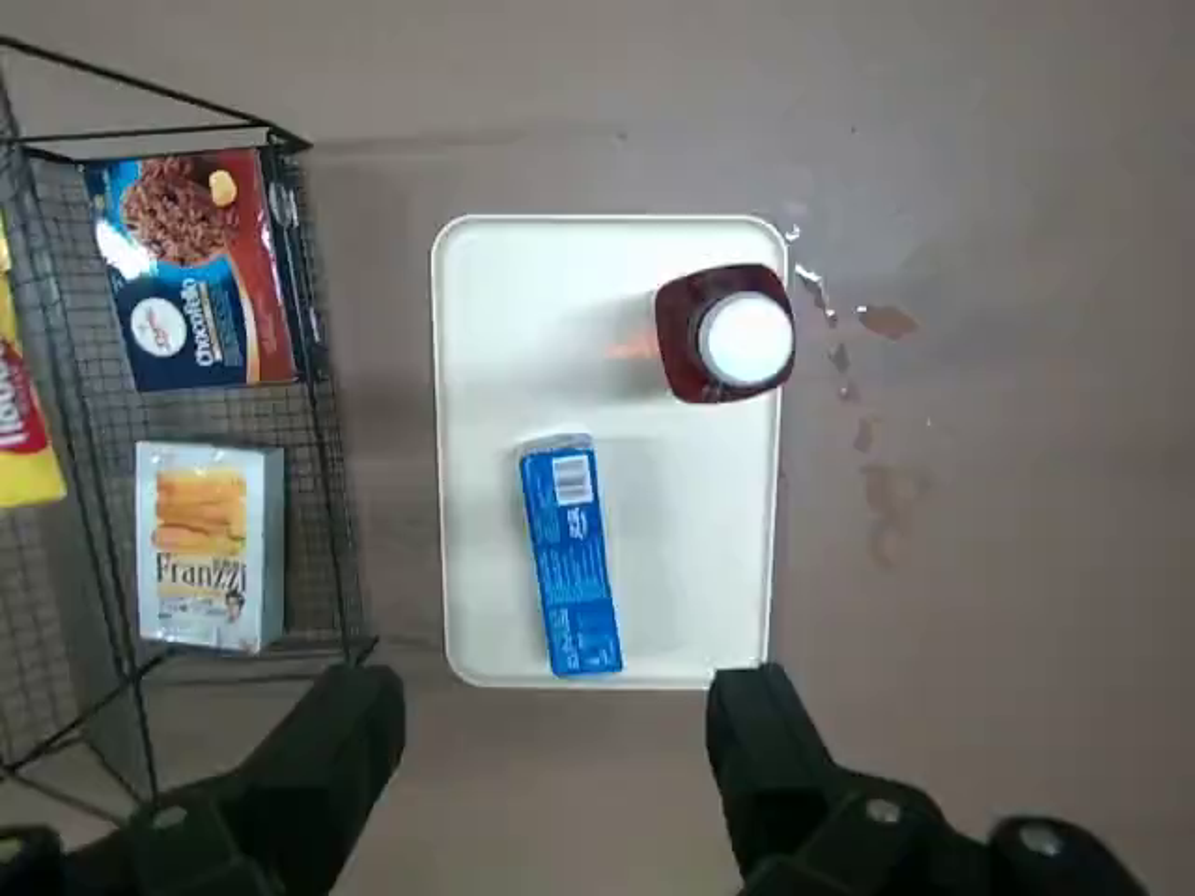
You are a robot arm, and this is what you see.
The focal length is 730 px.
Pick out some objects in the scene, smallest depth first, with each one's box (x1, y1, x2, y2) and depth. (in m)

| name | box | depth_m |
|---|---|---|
| dark red bottle | [655, 263, 795, 403] | 0.313 |
| yellow snack bag | [0, 220, 65, 510] | 0.368 |
| blue chocolate cereal box | [82, 149, 301, 392] | 0.486 |
| blue box | [519, 435, 624, 678] | 0.516 |
| white Franzzi box | [136, 442, 284, 653] | 0.537 |
| white tray | [431, 217, 786, 689] | 0.555 |
| black wire basket | [0, 37, 373, 803] | 0.612 |

